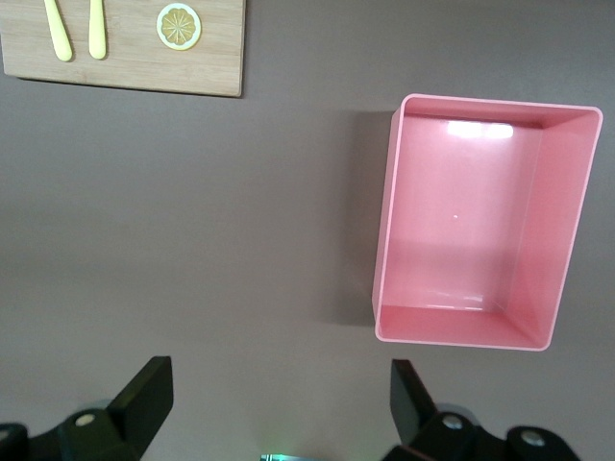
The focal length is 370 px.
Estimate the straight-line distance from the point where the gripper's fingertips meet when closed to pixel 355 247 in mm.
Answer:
428

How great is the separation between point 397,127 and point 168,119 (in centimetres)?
33.0

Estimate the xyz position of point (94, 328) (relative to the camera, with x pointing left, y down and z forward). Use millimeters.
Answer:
(363, 164, 622)

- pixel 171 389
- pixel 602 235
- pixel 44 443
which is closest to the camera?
pixel 44 443

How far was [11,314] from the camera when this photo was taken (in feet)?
2.029

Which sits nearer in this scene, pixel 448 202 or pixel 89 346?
pixel 448 202

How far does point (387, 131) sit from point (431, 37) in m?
0.139

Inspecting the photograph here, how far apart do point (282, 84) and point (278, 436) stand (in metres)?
0.594

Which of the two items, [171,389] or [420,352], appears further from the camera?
[420,352]

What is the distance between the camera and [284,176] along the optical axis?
561 mm

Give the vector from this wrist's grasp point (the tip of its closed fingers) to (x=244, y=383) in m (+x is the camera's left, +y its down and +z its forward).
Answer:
(0.102, 0.202, 0.476)

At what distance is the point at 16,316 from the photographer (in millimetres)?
619

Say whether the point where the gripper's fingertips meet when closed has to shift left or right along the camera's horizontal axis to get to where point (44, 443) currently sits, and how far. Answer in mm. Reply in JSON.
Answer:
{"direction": "left", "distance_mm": 63}

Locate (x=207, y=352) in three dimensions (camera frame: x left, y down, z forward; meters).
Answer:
(0.174, 0.205, 0.628)

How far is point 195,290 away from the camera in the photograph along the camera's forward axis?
0.604m

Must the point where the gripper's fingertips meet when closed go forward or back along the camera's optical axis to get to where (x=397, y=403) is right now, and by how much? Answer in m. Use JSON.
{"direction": "back", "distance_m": 0.026}

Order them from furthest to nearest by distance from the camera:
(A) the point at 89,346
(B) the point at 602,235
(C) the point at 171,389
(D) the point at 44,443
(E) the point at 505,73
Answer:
(A) the point at 89,346 > (B) the point at 602,235 > (E) the point at 505,73 > (C) the point at 171,389 > (D) the point at 44,443

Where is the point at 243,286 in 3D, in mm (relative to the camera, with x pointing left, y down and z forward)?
(107, 88, 601)

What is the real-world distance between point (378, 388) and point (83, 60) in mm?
685

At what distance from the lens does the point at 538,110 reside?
18.19 inches

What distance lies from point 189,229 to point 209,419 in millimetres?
346

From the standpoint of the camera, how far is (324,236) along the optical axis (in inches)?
22.85

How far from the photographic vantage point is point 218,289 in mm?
603

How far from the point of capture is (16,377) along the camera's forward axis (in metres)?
0.645

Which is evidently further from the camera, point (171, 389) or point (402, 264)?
point (402, 264)

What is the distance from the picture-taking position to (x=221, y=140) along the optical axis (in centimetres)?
55.1

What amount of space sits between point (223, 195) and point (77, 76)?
0.870 ft
